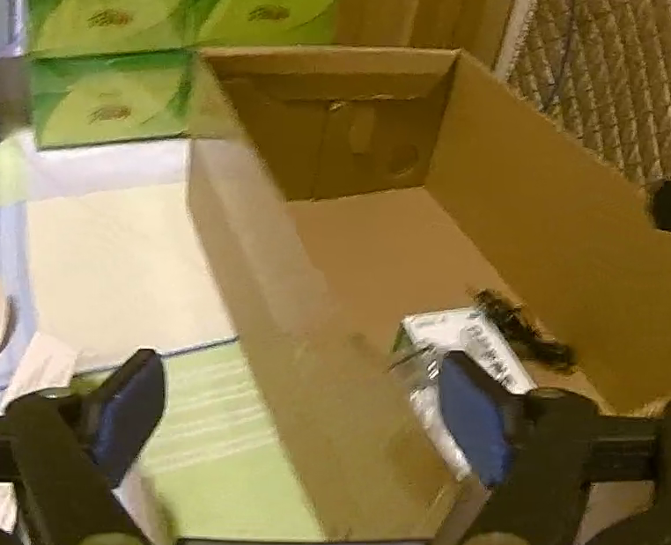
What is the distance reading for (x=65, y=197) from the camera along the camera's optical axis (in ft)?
1.54

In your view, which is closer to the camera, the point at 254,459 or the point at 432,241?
the point at 254,459

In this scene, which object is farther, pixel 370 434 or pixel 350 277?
pixel 350 277

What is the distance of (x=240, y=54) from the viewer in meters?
0.42

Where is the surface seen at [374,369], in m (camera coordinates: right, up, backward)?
(0.014, -0.033, -0.225)

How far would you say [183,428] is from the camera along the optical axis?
342 millimetres

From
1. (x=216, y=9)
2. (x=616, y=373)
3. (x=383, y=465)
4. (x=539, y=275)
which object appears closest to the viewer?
(x=383, y=465)

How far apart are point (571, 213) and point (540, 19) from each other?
562 mm

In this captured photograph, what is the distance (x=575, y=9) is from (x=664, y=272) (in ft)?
1.98

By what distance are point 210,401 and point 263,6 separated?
33.1cm

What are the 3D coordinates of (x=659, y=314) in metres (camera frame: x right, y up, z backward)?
(0.191, -0.028, -0.354)

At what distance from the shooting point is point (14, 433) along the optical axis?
0.279 ft

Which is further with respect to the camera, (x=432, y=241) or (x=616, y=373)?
(x=432, y=241)

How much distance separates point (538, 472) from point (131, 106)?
20.10 inches

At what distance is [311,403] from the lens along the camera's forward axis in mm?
290

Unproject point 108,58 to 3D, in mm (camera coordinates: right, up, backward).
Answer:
(-182, 170, -487)

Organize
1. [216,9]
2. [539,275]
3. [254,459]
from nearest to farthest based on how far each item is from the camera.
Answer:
[254,459], [539,275], [216,9]

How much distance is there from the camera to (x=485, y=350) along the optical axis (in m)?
0.38

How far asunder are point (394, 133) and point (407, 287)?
12.9cm

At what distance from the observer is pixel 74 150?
1.711 ft

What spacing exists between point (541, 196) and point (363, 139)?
148mm

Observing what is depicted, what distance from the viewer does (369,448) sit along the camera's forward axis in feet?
0.79

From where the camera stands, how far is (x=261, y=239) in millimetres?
320
